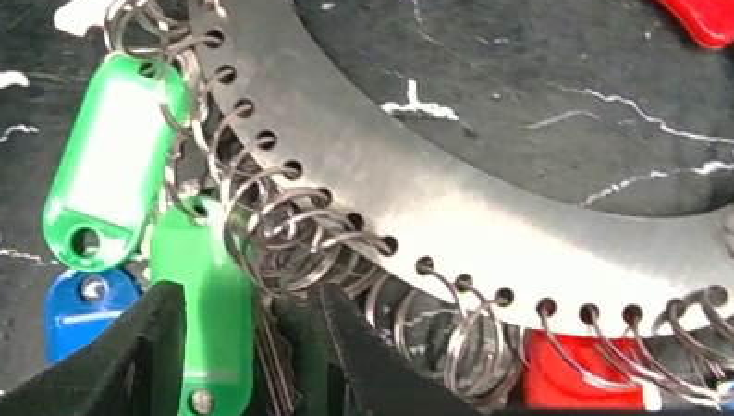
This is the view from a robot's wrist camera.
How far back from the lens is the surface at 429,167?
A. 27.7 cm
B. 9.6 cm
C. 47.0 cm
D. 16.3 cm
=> D. 16.3 cm
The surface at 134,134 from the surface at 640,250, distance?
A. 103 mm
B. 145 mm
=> A. 103 mm
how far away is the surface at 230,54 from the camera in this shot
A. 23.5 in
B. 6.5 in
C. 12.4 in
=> B. 6.5 in
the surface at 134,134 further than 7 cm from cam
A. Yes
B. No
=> A. Yes
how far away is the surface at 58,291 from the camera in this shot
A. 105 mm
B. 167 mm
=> B. 167 mm
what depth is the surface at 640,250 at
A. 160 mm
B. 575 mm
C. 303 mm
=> A. 160 mm
